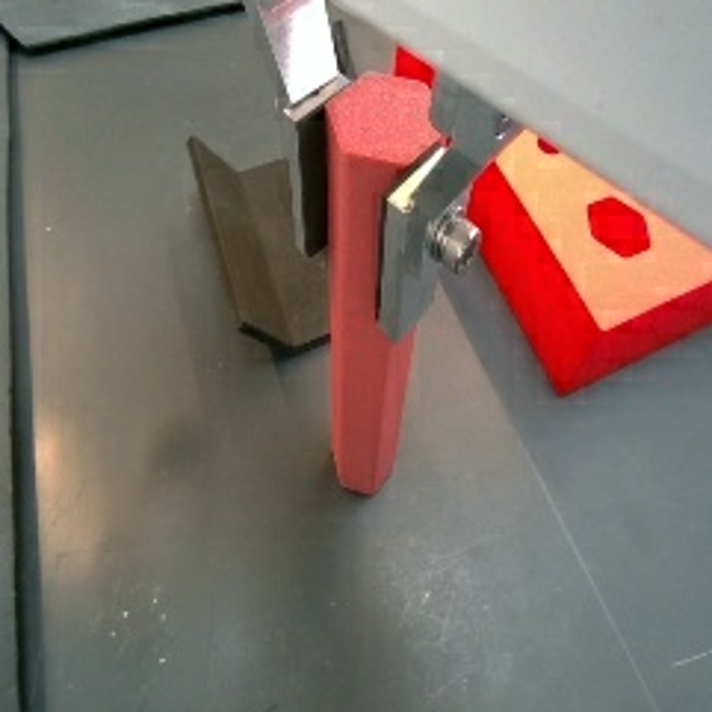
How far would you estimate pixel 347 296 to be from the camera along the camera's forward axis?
162 millimetres

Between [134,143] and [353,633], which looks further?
[134,143]

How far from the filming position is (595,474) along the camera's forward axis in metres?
0.246

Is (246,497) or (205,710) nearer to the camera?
(205,710)

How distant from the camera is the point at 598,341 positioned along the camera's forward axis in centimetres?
23.1

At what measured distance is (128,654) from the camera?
19.6 cm

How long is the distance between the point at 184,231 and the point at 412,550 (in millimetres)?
208

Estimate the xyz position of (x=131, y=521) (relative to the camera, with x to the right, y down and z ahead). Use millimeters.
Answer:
(-109, 61, 220)

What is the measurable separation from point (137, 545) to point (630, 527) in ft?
0.800

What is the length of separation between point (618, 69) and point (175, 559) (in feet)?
0.718

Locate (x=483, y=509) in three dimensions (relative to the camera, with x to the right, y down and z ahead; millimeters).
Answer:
(64, 58, 234)

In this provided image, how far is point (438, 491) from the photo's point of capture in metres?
0.237

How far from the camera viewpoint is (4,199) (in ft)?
0.945

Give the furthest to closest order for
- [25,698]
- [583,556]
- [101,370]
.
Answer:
[101,370] → [583,556] → [25,698]

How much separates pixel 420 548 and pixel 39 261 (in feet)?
0.869

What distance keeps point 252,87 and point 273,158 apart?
2.70 inches

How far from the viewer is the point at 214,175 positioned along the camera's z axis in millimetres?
283

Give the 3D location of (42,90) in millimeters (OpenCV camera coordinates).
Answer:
(-248, -158, 353)

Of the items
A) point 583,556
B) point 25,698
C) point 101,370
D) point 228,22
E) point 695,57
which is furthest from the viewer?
point 228,22

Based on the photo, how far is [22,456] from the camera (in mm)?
229

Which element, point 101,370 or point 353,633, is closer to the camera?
point 353,633

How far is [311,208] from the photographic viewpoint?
0.152 meters

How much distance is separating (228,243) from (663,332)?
247 millimetres
